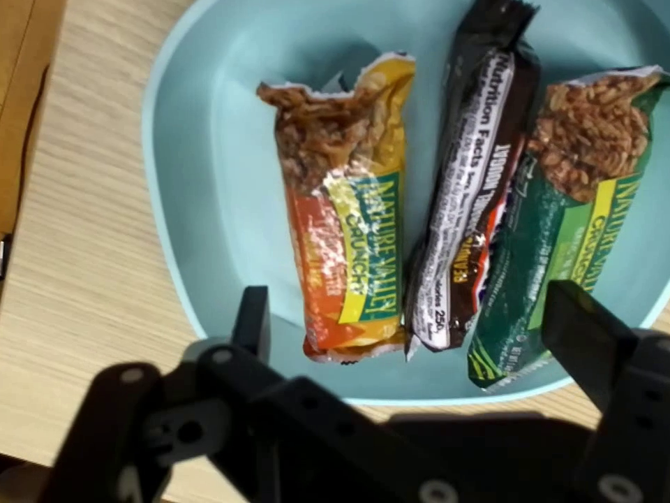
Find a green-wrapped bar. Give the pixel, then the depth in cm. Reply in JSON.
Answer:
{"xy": [564, 230], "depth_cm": 17.1}

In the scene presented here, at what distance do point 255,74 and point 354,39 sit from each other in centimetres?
3.6

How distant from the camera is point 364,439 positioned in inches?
3.30

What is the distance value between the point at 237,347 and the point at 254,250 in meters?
0.10

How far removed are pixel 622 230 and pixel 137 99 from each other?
7.59 inches

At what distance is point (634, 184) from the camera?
17.1 centimetres

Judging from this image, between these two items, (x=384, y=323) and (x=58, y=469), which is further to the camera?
(x=384, y=323)

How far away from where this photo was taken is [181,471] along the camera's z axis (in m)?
0.33

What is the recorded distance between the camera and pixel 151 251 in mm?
224

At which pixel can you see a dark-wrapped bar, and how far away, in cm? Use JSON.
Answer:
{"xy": [470, 188], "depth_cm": 16.3}

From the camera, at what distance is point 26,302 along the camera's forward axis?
0.24 metres

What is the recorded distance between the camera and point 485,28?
0.15 m

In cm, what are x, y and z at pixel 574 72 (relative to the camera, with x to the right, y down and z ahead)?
(8.0, -6.0, 17.5)

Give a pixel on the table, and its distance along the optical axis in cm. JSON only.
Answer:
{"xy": [94, 230], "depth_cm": 21.8}

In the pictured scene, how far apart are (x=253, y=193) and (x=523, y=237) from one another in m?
0.10

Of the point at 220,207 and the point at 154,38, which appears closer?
the point at 154,38

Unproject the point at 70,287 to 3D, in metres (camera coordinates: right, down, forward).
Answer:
(-0.126, 0.017, 0.238)

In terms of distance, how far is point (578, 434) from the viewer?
96 mm

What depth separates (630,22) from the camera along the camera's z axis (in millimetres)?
162

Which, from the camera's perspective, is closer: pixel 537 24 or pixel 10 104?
pixel 537 24
